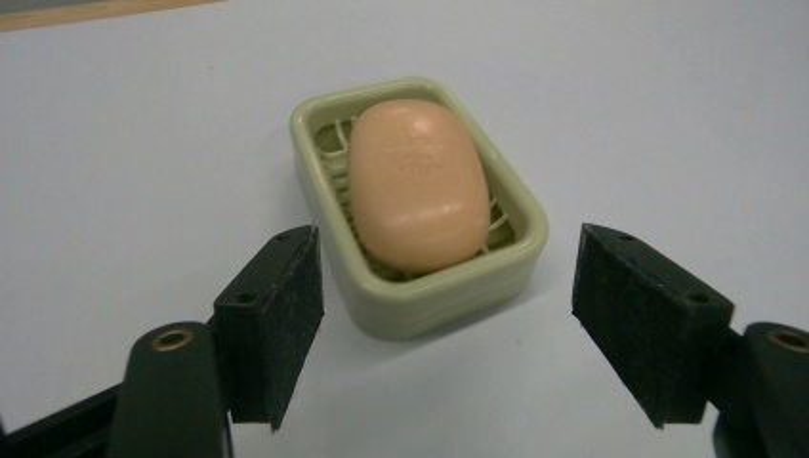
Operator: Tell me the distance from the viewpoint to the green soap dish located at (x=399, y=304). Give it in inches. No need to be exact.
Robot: 6 in
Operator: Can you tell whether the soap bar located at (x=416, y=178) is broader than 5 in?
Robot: no
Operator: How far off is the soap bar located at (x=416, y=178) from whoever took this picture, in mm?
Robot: 160 mm
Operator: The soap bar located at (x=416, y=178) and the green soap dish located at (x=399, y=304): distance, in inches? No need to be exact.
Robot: 2 in
